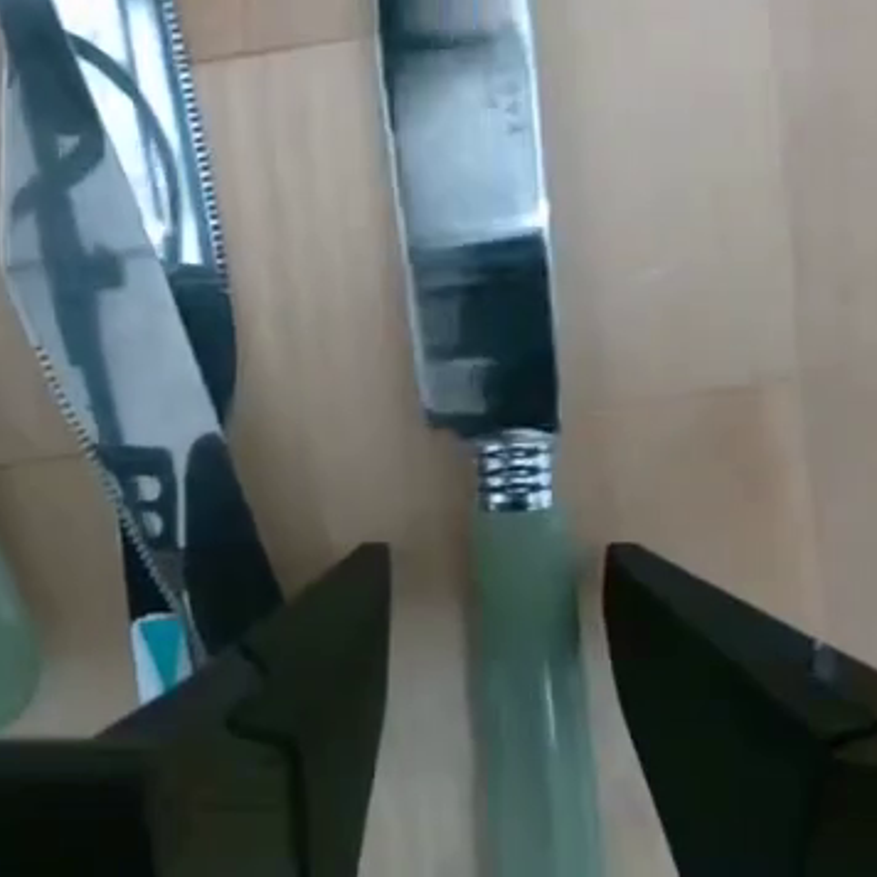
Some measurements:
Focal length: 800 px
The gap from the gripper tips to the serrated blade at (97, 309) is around 6 centimeters.
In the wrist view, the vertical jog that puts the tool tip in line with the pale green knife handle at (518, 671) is 1 centimeter down.
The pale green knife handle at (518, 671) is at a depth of 11 centimeters.
